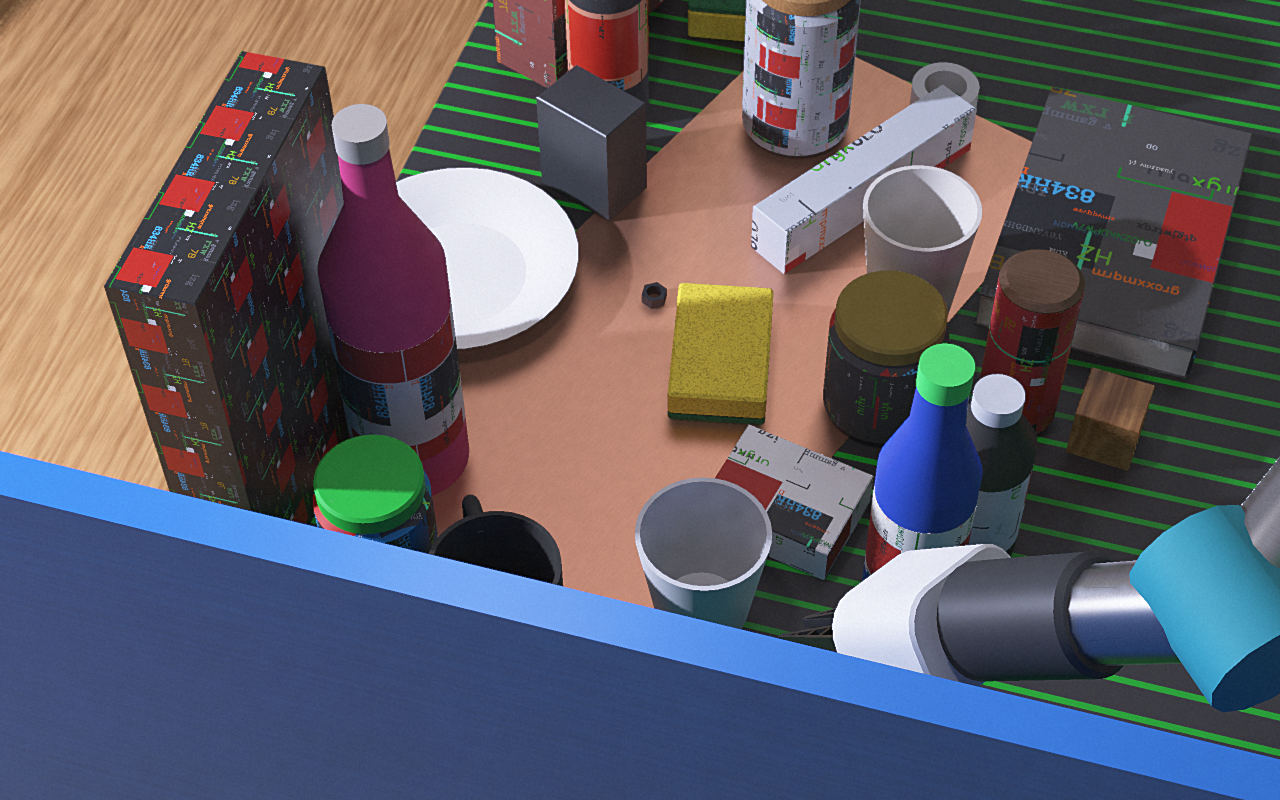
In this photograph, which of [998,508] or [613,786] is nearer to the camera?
[613,786]

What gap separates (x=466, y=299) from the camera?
1.449m

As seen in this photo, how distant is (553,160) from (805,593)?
39.0 centimetres

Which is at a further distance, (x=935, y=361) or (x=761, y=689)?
(x=935, y=361)

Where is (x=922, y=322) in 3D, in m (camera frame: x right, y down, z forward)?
(0.179, -0.049, 1.311)

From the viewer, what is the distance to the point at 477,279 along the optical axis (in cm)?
146.0

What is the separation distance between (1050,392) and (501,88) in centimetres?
50.5

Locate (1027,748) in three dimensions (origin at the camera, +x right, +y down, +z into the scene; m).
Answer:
(0.143, 0.128, 0.763)

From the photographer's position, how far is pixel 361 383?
125.9 centimetres

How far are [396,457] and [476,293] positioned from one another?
0.855 ft

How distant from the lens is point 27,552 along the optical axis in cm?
87.0

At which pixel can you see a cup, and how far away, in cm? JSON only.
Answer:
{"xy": [703, 549], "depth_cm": 129.0}

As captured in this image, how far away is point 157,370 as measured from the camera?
3.729 feet

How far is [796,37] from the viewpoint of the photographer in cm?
144.1

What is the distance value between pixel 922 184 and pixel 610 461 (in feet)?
0.922

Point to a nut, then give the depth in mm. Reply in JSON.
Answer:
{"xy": [654, 290], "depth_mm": 1453}

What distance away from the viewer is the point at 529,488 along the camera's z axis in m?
1.352

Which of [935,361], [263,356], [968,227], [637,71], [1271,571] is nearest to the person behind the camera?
[1271,571]

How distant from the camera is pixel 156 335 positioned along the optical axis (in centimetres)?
111.1
